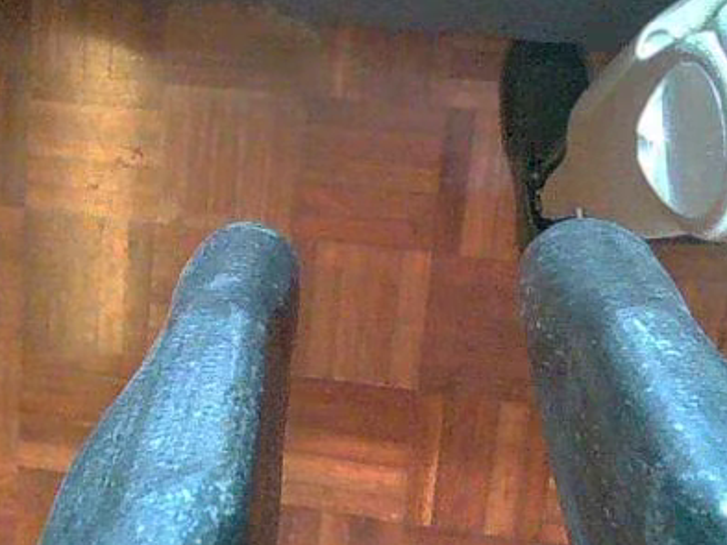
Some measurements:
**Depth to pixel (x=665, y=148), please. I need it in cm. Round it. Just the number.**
30

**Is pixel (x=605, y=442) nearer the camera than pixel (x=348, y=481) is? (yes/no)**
Yes

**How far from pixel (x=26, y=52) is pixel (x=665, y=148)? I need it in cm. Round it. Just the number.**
62

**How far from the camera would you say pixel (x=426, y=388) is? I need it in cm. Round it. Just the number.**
73

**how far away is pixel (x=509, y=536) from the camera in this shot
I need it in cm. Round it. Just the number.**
75

